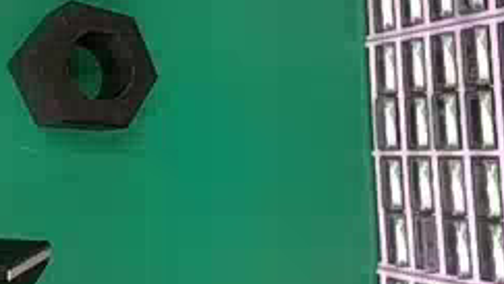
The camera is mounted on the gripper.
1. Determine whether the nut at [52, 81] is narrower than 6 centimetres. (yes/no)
No
